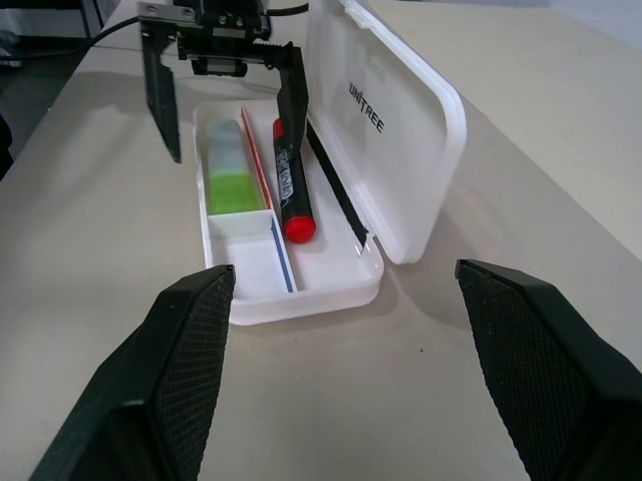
The camera depth at the spot at (553, 274) is 9.0 in.
From the viewpoint of this photo, the spot at (323, 417) is 6.1 in away.
The camera is separated from the spot at (89, 81) by 13.6 in.
distance from the spot at (435, 181) to the spot at (187, 313) is roughly 4.5 in
The estimated depth of the spot at (353, 170) from the camera is 9.5 in.
A string stretched from the spot at (367, 266) to the spot at (553, 274) would measure 4.4 in.
distance from the spot at (323, 417) to the spot at (353, 170) is roughly 5.6 in
